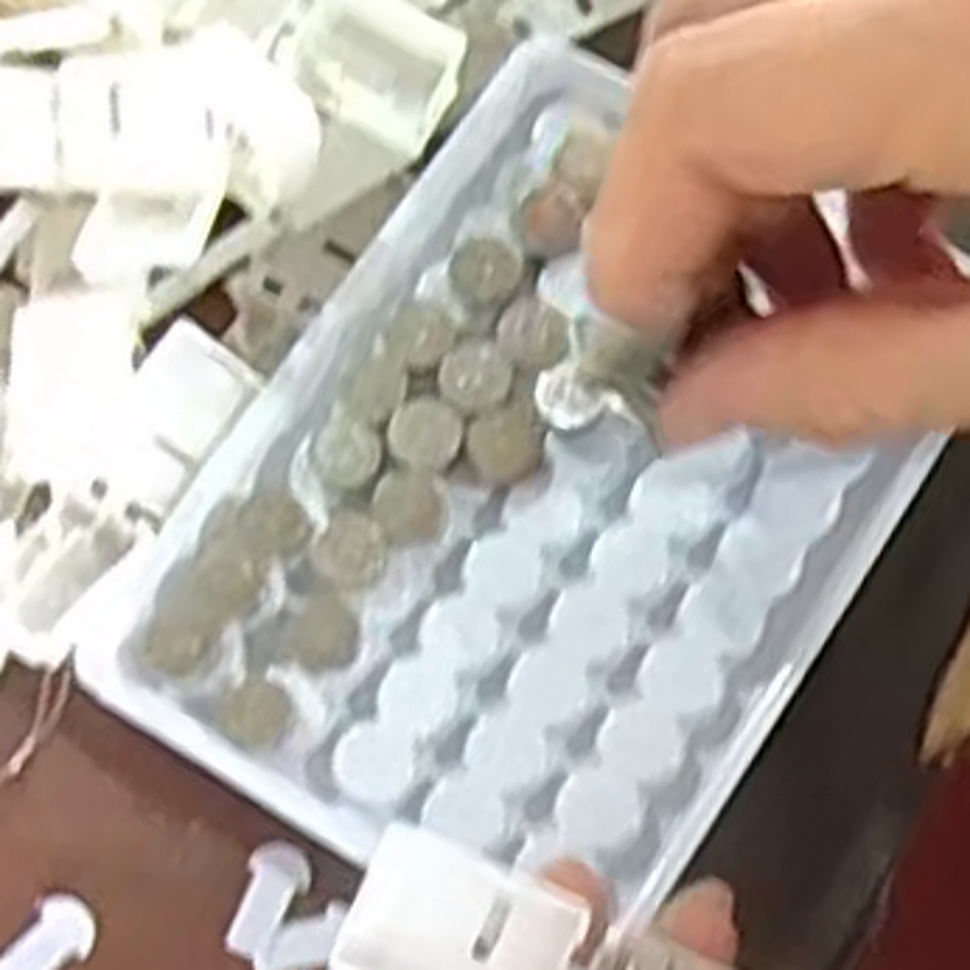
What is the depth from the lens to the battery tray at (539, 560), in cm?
26.5
